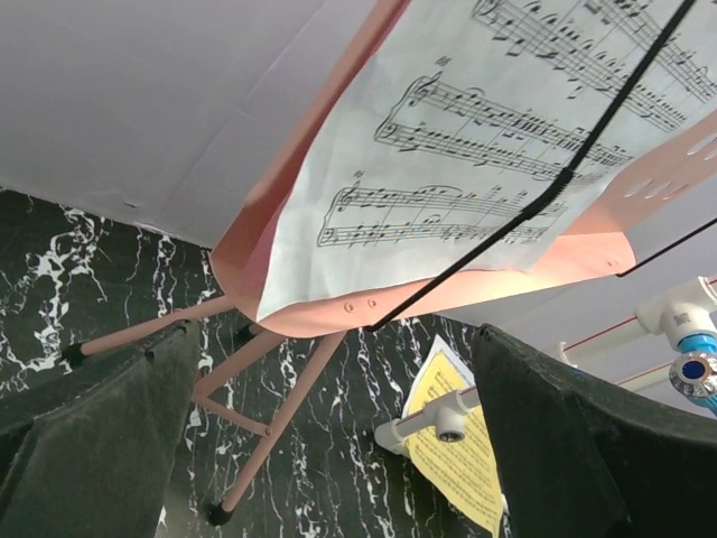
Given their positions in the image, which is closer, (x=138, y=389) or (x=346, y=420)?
(x=138, y=389)

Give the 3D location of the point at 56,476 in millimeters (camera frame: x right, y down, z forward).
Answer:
(-47, 32, 72)

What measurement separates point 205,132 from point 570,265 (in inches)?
16.52

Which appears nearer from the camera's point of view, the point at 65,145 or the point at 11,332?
the point at 11,332

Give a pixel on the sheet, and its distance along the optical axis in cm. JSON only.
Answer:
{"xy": [502, 147], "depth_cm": 17.8}

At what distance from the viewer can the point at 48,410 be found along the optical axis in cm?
7.6

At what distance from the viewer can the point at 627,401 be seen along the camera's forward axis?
0.285ft

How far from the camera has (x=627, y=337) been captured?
0.498 meters

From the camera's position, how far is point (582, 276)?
13.75 inches

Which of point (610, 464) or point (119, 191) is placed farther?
point (119, 191)

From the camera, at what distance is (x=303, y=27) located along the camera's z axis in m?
0.483

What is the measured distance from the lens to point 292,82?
52.9 centimetres

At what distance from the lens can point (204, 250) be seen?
696 mm

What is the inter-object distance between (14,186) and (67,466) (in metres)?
0.612

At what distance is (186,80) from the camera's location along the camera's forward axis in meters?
0.499

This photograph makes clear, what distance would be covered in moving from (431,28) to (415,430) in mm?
640

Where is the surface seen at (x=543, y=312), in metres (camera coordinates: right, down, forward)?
(0.400, 0.093, 1.058)

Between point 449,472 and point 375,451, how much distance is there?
0.390 ft
